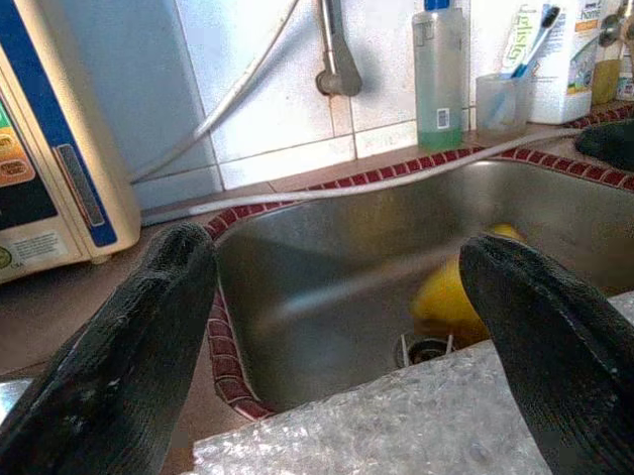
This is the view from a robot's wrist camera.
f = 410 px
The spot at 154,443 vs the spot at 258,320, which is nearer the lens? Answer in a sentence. The spot at 154,443 is closer.
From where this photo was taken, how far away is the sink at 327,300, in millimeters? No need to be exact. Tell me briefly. 512 millimetres.
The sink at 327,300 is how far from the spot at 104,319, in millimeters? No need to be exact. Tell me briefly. roughly 454 millimetres
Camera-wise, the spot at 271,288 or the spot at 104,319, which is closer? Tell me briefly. The spot at 104,319, I think.
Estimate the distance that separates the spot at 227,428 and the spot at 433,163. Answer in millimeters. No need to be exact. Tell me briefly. Around 428 millimetres.
